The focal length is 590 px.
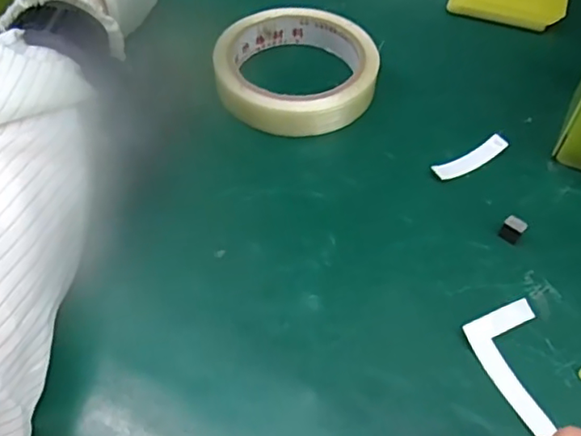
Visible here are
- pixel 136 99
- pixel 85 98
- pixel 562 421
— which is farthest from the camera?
pixel 136 99

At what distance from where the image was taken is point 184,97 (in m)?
0.339

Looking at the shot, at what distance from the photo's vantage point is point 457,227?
0.997ft

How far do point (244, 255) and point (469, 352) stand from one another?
11.3 centimetres

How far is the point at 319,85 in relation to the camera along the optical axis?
38.1 cm

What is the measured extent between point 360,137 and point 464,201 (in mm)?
71

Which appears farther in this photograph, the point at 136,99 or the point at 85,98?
the point at 136,99

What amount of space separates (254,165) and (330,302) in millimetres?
93

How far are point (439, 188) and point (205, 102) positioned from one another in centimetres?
14.2

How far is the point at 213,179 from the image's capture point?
0.313 metres

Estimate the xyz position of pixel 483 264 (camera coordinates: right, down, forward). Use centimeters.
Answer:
(9.5, 2.3, 29.0)

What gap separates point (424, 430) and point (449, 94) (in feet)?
0.692

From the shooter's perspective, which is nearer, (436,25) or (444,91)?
(444,91)

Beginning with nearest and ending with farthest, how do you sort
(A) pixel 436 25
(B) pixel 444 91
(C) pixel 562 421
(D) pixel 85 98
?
(C) pixel 562 421
(D) pixel 85 98
(B) pixel 444 91
(A) pixel 436 25

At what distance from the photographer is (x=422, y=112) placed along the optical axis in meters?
0.354

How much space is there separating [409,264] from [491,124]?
0.114 meters

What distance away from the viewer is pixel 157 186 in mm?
300

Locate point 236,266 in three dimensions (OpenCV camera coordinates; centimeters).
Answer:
(-2.6, 2.3, 28.4)

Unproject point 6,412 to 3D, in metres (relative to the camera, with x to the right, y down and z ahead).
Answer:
(-0.095, 0.065, 0.195)

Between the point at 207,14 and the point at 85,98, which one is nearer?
the point at 85,98

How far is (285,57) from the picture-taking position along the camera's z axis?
0.389 metres

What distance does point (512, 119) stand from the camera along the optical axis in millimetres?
351

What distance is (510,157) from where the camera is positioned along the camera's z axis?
12.96 inches
